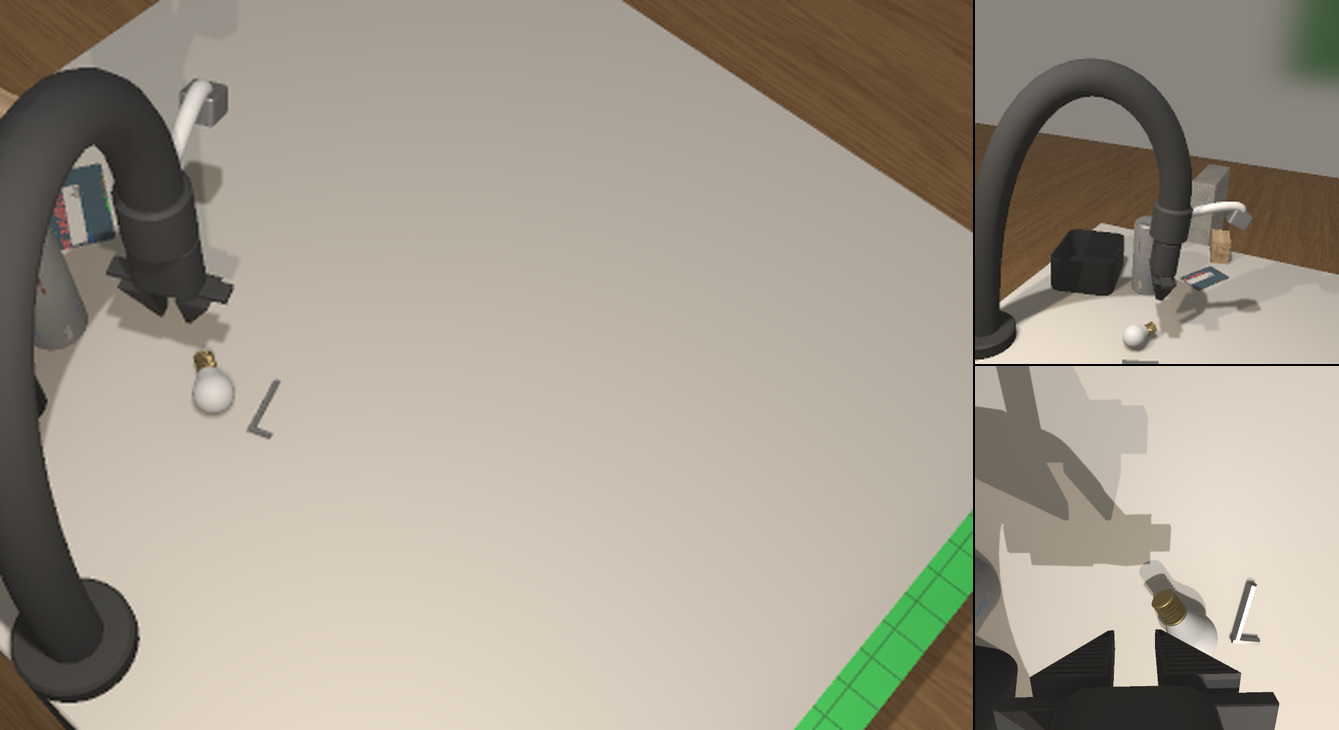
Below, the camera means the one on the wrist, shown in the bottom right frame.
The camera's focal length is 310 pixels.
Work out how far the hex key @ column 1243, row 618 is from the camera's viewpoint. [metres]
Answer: 0.22 m
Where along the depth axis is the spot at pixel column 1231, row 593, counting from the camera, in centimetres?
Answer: 22 cm
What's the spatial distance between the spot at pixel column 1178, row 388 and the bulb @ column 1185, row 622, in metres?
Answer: 0.13 m
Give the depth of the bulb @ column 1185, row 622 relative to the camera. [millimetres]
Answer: 194 mm
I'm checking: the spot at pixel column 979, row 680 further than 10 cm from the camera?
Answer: yes
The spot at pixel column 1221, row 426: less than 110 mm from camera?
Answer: no
